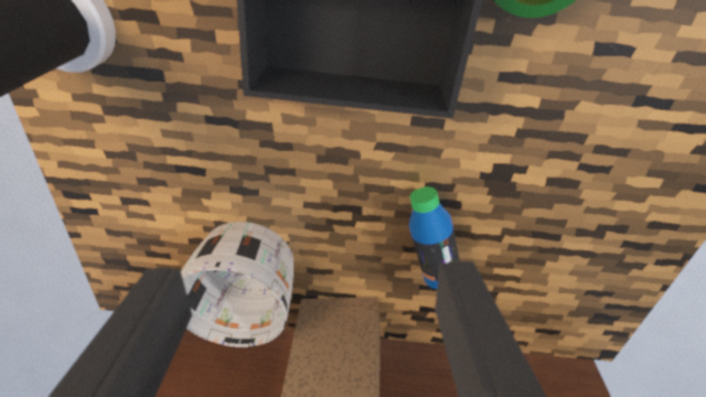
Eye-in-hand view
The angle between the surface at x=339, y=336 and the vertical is 0°.
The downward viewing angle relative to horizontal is 55°.
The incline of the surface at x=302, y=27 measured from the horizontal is 0°.
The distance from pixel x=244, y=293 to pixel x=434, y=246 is 28.4 cm.
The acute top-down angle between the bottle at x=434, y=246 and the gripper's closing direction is 74°.
